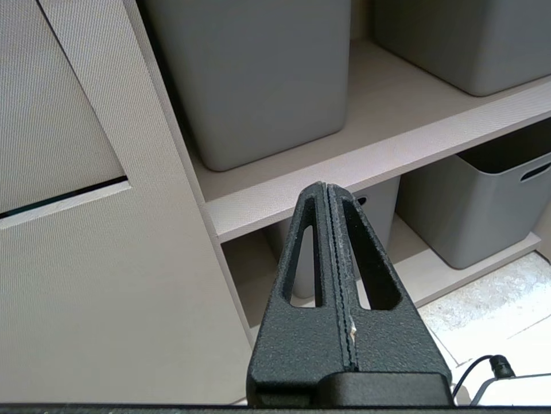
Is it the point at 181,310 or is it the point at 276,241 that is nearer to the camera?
the point at 181,310

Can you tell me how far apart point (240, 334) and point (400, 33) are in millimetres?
660

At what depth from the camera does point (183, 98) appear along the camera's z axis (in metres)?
0.479

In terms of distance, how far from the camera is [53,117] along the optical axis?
31.7cm

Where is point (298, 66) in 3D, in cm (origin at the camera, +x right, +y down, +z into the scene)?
(3.1, -18.5, 49.2)

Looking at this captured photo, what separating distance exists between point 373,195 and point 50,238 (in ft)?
1.711

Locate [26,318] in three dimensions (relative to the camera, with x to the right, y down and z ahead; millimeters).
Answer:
(-272, 122, 417)

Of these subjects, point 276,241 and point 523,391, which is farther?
point 276,241

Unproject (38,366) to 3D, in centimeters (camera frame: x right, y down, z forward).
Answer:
(-29.2, 19.7, 46.9)

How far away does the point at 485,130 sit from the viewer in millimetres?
567

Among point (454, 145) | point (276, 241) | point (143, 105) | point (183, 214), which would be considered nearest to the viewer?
point (143, 105)

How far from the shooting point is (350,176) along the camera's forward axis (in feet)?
1.733

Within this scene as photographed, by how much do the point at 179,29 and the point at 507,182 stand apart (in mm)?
622

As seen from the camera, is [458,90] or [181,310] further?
[458,90]

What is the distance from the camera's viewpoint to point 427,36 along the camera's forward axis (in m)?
0.679

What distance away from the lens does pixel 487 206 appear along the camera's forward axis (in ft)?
2.322

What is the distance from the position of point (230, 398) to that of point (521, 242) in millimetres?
775

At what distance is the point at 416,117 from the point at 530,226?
1.593 ft

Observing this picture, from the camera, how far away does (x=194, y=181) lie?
1.338 feet

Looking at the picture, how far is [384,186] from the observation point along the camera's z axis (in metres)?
0.692

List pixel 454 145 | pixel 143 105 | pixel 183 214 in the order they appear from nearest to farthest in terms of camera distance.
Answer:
pixel 143 105 → pixel 183 214 → pixel 454 145

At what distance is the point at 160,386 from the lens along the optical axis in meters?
0.602

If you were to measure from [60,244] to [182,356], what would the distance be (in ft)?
0.923
